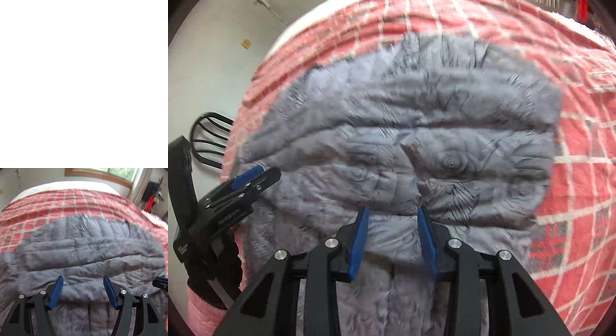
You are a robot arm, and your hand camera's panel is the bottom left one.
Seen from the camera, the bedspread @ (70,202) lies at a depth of twenty-nine centimetres.
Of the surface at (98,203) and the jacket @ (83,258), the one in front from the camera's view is the jacket @ (83,258).
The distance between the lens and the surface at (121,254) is fifteen centimetres.
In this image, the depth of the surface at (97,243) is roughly sixteen centimetres.
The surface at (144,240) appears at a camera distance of twenty centimetres.
